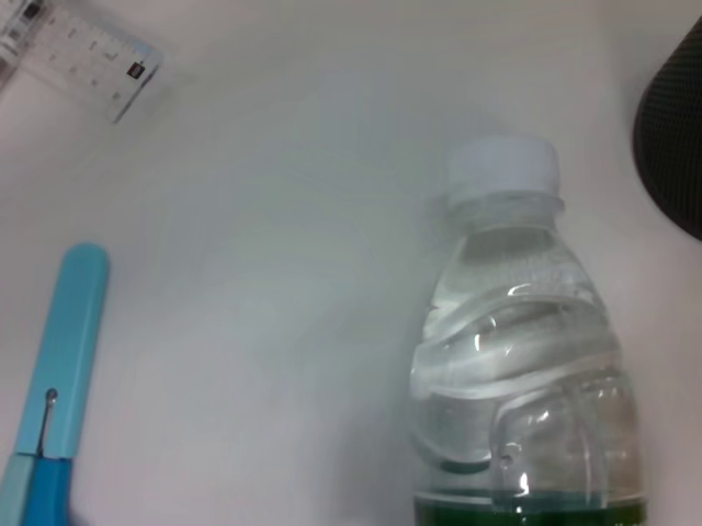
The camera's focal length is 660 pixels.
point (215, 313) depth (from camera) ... 8.6 inches.
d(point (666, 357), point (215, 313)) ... 5.6 inches.
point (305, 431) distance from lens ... 8.2 inches.
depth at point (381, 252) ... 8.7 inches.
